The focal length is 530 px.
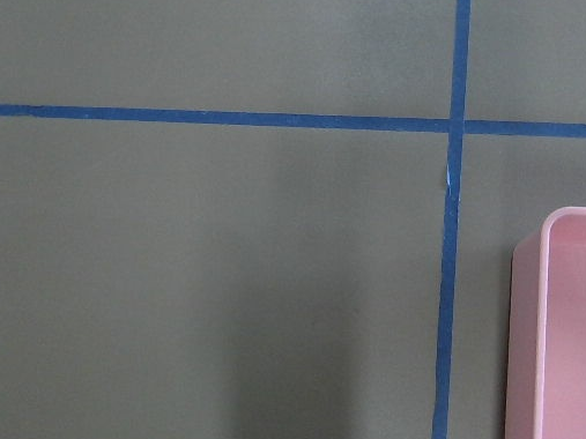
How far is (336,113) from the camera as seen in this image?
403 mm

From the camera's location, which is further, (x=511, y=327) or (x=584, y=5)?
(x=584, y=5)

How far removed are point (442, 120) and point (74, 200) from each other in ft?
0.955

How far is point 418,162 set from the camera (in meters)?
0.389

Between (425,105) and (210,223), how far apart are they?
18.4 cm

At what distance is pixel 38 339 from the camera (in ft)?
1.384

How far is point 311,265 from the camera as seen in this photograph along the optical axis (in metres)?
0.394

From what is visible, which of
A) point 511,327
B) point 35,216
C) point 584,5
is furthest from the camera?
point 35,216

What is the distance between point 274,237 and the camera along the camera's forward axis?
40.1 cm

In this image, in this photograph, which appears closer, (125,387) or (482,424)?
(482,424)

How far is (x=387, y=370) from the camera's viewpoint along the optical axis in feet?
1.236

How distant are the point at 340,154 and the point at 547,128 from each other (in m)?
0.149

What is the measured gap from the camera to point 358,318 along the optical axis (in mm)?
384

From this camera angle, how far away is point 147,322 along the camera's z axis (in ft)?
1.343

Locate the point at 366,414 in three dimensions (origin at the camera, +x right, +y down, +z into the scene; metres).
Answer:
(0.052, 0.138, 0.376)

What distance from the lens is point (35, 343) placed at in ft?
1.385

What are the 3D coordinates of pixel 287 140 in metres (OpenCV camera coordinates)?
(-0.004, -0.060, 0.407)

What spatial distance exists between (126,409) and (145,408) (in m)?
0.014

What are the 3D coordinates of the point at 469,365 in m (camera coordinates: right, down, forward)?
(0.124, 0.102, 0.368)

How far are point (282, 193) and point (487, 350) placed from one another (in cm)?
18.5

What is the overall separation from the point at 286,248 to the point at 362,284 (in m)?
0.062

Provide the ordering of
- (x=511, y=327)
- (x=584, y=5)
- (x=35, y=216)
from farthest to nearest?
1. (x=35, y=216)
2. (x=584, y=5)
3. (x=511, y=327)

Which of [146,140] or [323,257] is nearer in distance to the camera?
[323,257]
